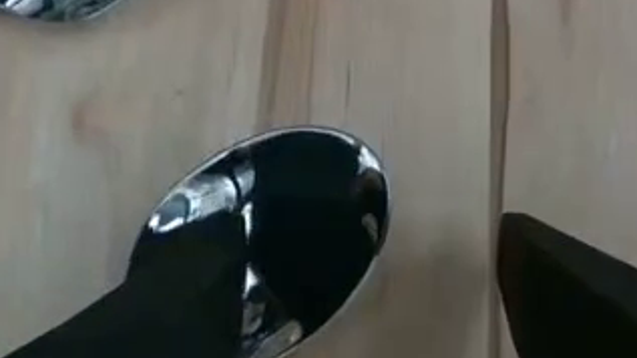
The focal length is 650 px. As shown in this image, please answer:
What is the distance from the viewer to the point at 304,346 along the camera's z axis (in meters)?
0.114

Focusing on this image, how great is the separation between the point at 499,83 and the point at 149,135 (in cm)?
6.6

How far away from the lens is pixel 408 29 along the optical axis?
124 millimetres

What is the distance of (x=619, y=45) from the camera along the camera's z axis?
119mm

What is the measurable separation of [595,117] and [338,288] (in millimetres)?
58

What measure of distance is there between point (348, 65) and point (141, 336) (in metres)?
0.073

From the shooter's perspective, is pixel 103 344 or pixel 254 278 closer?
pixel 103 344

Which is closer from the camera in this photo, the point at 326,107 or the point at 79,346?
the point at 79,346

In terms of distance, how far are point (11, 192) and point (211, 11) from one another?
52 millimetres

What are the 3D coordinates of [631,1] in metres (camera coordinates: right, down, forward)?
(0.060, -0.034, 0.121)

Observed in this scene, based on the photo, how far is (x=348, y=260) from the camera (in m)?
0.097

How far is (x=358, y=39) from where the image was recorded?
124 mm

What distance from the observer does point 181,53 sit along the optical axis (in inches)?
5.00

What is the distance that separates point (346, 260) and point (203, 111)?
0.045 metres

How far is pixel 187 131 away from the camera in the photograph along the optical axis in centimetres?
12.4

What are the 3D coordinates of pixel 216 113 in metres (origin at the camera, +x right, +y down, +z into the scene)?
(-0.019, -0.013, 0.124)

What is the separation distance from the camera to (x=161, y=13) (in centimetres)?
12.9

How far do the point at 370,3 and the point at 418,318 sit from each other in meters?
0.060

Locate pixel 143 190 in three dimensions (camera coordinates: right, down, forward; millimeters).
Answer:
(-32, 2, 122)

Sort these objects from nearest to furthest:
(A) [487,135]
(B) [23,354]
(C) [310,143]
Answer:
(B) [23,354] < (C) [310,143] < (A) [487,135]

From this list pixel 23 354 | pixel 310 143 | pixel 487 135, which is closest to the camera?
pixel 23 354

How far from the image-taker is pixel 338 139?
0.315 ft

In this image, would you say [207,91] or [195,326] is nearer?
[195,326]
